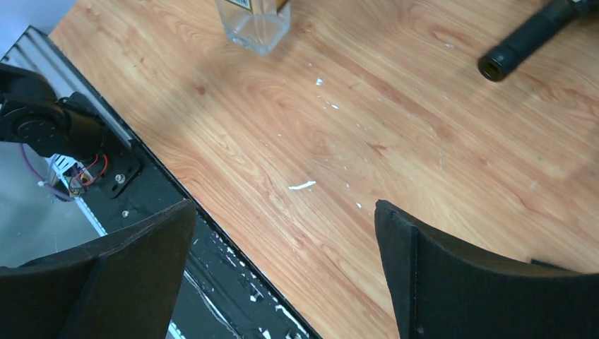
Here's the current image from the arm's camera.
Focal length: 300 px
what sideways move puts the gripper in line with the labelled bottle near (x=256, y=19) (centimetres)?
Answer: Left 3.9 centimetres
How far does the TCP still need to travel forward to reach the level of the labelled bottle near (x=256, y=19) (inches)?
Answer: About 10.1 inches
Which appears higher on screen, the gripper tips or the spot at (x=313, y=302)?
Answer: The gripper tips
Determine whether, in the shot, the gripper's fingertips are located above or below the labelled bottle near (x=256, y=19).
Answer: Below
